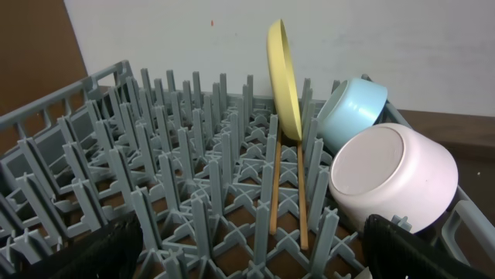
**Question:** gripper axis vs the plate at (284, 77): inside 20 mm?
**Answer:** no

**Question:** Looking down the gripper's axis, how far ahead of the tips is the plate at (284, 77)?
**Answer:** Approximately 0.24 m.

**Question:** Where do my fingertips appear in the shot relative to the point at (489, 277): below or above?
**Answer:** Above.

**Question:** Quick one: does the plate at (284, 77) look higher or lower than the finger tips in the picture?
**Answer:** Higher.

